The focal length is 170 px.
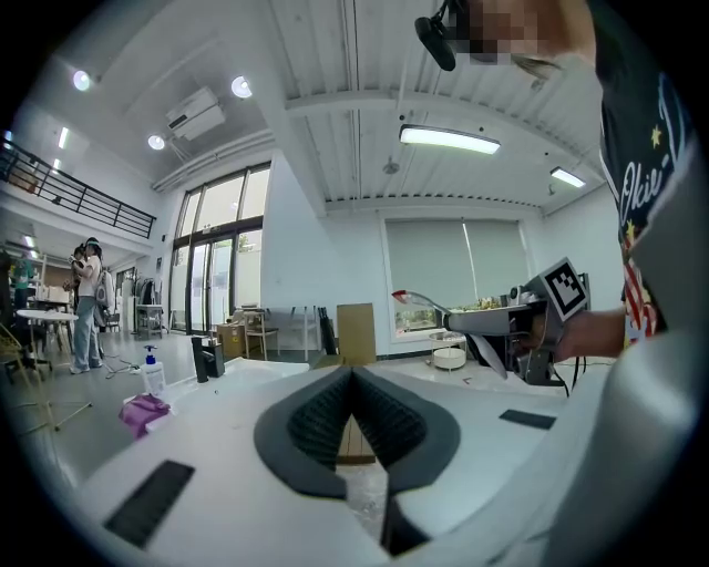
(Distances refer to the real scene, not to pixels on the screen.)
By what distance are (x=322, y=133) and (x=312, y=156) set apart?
1.152 feet

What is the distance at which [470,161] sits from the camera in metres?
1.811

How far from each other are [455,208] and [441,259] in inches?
44.42

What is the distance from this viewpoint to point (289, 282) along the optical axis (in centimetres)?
282.0

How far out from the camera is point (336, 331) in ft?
8.801

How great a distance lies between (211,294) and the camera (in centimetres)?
322.5

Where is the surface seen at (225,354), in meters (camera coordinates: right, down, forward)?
(-1.894, 1.155, 2.030)

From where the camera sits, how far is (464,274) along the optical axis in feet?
9.357

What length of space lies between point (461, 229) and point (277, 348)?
13.470 ft

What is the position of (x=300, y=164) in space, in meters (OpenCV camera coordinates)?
(-0.580, -1.304, 1.651)

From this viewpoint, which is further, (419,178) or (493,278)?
(493,278)

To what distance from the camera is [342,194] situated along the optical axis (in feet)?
8.927

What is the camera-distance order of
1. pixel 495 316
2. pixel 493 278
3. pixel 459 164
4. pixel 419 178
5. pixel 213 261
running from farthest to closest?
pixel 213 261 > pixel 493 278 > pixel 419 178 > pixel 459 164 > pixel 495 316

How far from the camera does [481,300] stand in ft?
9.137

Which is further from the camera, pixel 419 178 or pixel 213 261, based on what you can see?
pixel 213 261

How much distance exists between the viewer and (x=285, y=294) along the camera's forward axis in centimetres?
279.5

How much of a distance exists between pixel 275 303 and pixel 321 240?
54.81 inches

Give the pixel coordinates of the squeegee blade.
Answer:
(419, 298)
